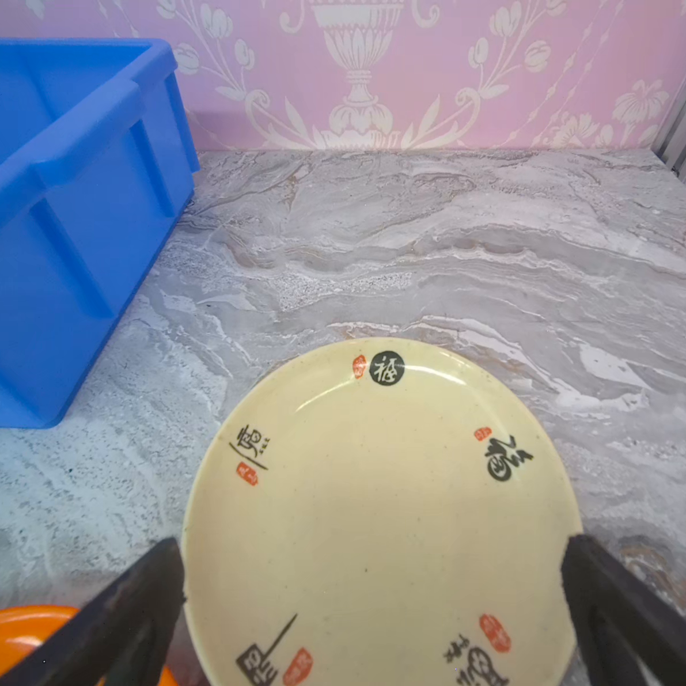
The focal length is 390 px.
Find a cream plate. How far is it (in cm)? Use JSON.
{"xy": [381, 522], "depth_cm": 16.5}
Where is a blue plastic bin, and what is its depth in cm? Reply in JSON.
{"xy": [47, 159], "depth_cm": 15.9}
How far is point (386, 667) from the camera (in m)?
0.134
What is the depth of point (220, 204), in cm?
31.7
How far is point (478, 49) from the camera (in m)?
0.354
